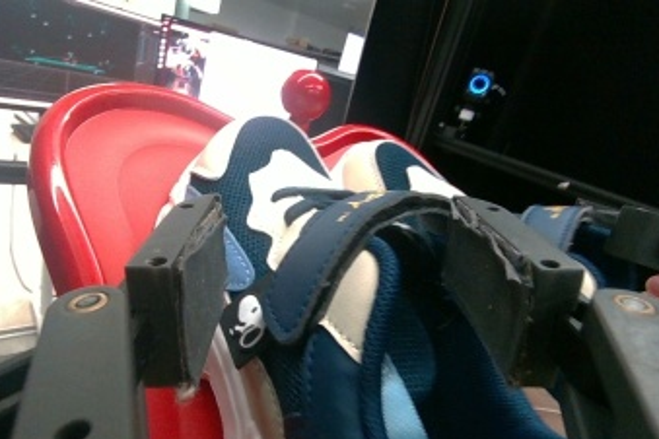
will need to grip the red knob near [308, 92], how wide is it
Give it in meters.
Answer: 0.028 meters.
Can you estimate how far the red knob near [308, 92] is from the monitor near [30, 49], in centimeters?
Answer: 133.1 centimeters.
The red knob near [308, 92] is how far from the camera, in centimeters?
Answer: 25.9 centimeters.
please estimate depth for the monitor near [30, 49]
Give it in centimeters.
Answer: 121.5 centimeters.
